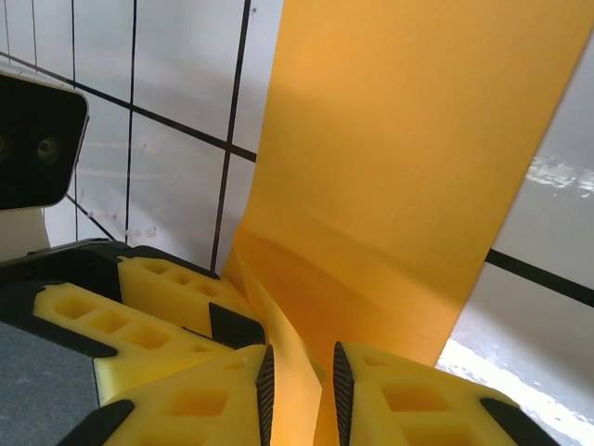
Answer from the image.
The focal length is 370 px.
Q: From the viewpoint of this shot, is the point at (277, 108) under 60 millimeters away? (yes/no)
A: No.
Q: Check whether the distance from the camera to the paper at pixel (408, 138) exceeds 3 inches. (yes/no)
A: Yes.
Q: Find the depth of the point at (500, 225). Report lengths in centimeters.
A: Approximately 9.6 centimeters.
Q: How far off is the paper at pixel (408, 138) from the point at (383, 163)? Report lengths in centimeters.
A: Approximately 1.1 centimeters.
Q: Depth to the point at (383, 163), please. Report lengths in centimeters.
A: Approximately 11.7 centimeters.
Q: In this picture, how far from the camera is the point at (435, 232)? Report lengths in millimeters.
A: Approximately 108 millimeters.
